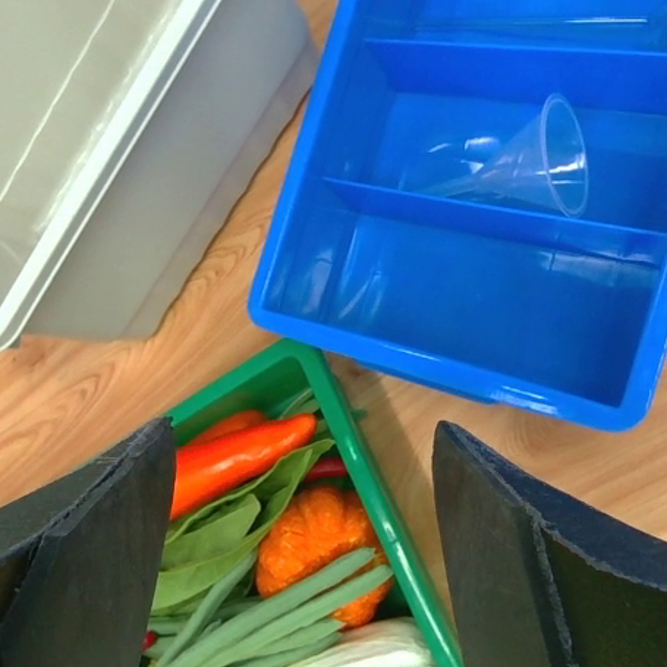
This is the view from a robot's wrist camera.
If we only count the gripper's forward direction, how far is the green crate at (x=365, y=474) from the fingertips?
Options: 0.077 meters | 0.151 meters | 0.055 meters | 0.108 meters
0.077 meters
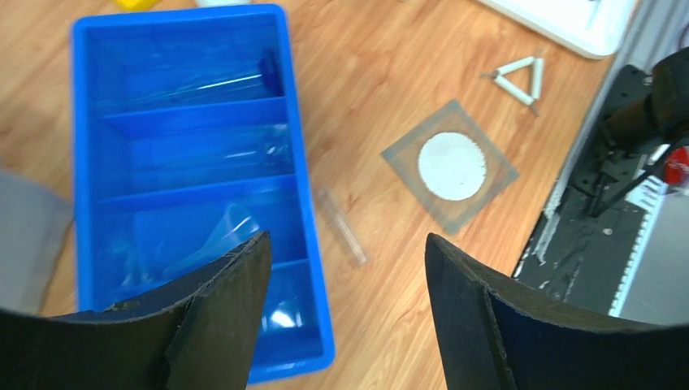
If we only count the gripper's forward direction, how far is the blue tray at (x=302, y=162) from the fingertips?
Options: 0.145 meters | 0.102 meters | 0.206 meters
0.145 meters
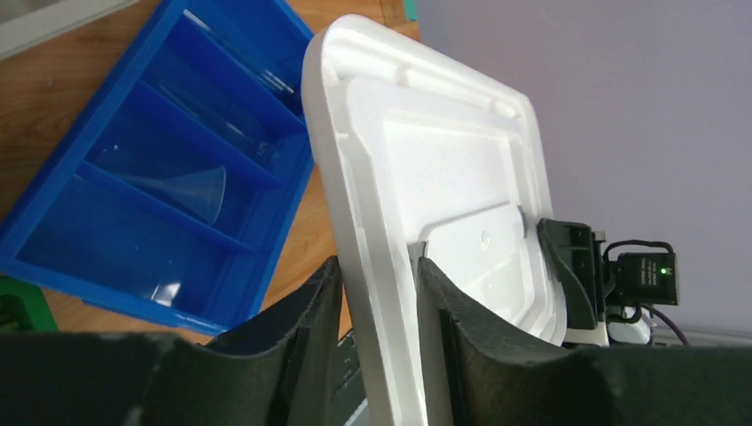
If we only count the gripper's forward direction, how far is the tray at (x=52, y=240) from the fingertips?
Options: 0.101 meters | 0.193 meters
0.101 meters
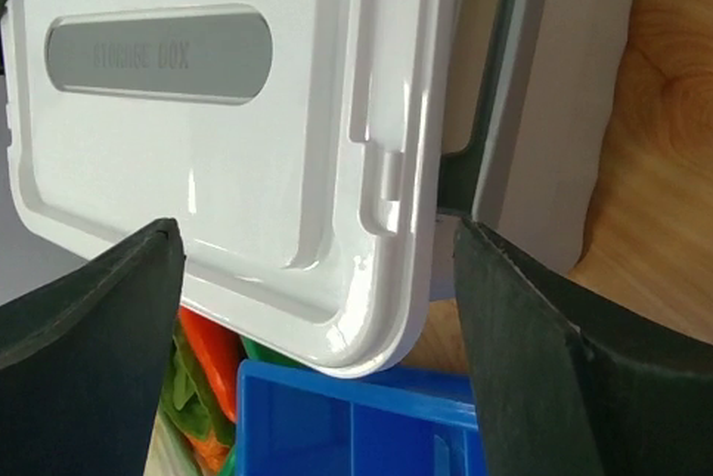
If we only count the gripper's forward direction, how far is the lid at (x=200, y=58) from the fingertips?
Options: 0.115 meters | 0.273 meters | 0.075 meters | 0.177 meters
0.115 meters
